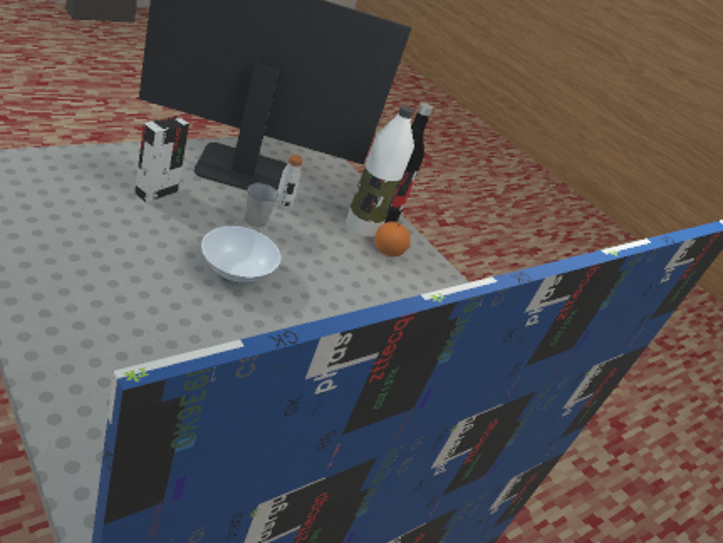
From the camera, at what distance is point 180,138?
1378 mm

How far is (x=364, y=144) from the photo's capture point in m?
1.568

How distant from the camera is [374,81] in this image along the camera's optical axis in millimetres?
1474

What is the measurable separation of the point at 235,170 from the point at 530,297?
97.4cm

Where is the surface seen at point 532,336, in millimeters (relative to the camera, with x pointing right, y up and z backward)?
(221, -83, -891)

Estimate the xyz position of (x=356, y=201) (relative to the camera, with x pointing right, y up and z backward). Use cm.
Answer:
(-1.2, 16.1, -153.7)

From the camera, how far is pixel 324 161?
178.7 cm

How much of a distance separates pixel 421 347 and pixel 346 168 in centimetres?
113.1

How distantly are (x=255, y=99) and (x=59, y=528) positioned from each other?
0.970m

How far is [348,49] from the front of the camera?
143.4cm

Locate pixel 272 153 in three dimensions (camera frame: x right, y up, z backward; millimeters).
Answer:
(-234, 312, -1739)

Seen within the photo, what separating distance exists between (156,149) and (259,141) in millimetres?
277

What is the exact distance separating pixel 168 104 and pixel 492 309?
1060 millimetres

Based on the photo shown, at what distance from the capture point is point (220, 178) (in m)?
1.553

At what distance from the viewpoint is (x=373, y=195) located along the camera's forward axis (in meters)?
1.501

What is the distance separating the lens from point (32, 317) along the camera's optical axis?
108.0 cm

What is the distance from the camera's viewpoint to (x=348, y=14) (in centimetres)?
138.9

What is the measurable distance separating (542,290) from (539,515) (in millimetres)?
1353
